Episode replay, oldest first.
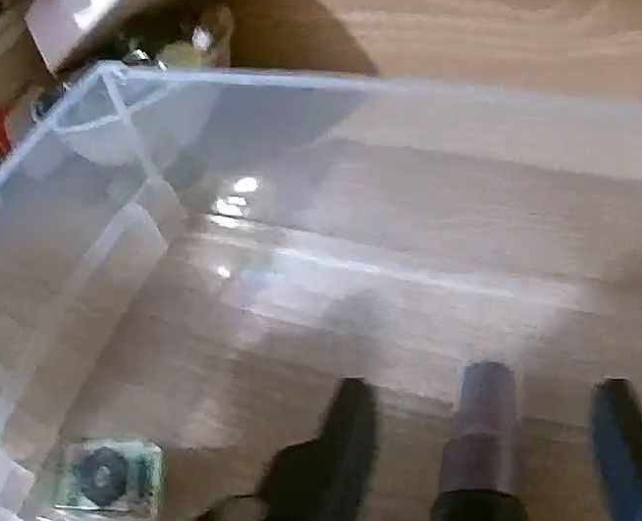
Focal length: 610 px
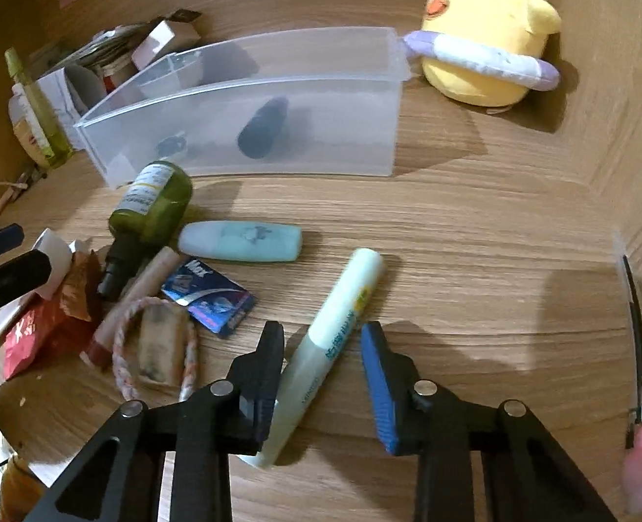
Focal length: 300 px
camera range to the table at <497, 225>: 16.0cm.
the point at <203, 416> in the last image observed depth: 6.4cm.
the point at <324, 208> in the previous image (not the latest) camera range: 22.6cm.
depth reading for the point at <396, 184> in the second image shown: 19.0cm.
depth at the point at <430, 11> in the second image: 20.0cm.
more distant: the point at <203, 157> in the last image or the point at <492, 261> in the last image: The point at <203, 157> in the last image.
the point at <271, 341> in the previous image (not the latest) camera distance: 21.7cm.
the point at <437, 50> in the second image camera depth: 18.5cm.
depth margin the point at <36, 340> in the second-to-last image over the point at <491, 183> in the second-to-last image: 3.2cm.
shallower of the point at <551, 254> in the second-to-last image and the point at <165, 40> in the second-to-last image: The point at <551, 254> in the second-to-last image.
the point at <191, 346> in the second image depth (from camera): 12.8cm.
